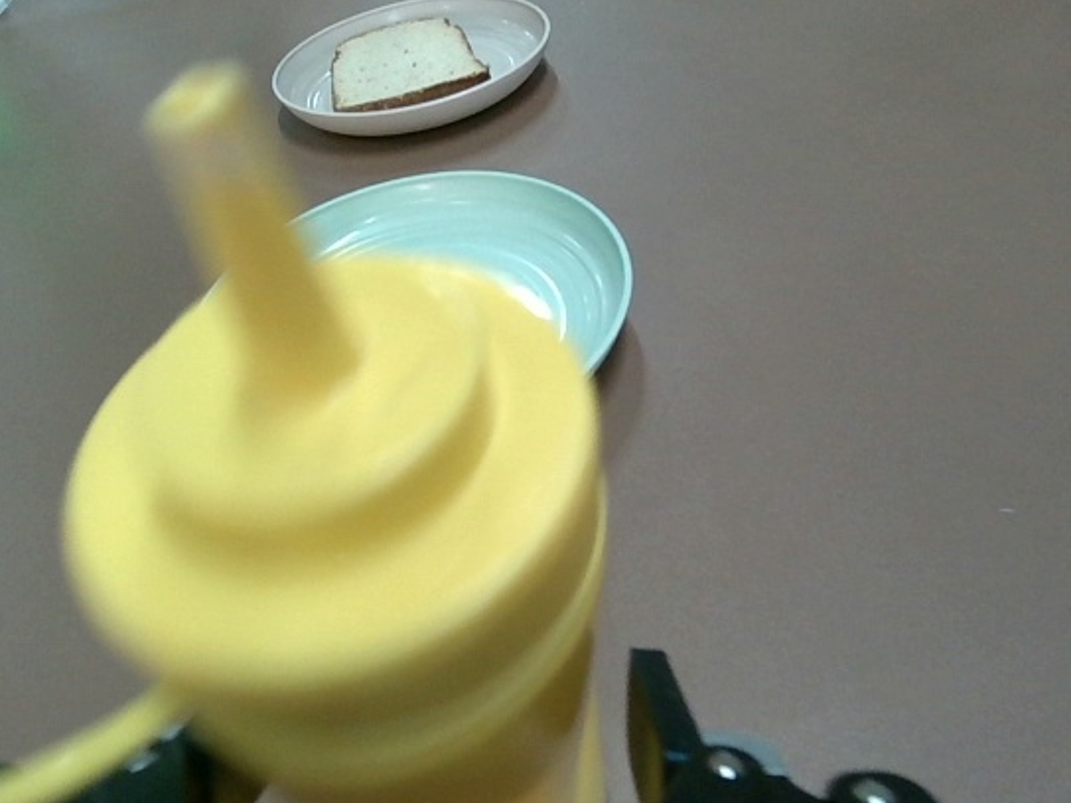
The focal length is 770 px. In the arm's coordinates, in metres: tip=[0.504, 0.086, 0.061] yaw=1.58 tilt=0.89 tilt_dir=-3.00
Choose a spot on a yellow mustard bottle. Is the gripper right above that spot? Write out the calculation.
Yellow mustard bottle: at (334, 506)
Going straight down, the gripper lands at: (461, 679)
Offset right in the image ≈ 0.007 m (measured parallel to the ground, though from here the point appears left of the landing spot)
Offset up in the image ≈ -0.022 m (measured parallel to the ground, though from here the point appears above the landing spot)
Image right, in the arm's axes = (cos(yaw), sin(yaw)) = (cos(1.58), sin(1.58)) = (-0.009, 1.000)
Image up, in the arm's axes = (-sin(yaw), cos(yaw)) = (-1.000, -0.009)
Move = offset right * image right + offset up * image up = 0.007 * (-0.009, 1.000) + (-0.022) * (-1.000, -0.009) = (0.022, 0.007) m
New position = tip + move = (0.504, 0.086) + (0.022, 0.007) = (0.526, 0.093) m
Distance to move = sqrt(0.022^2 + 0.007^2) = 0.023 m
Lined up (within 0.02 m)? 0.023 >= 0.02, so no
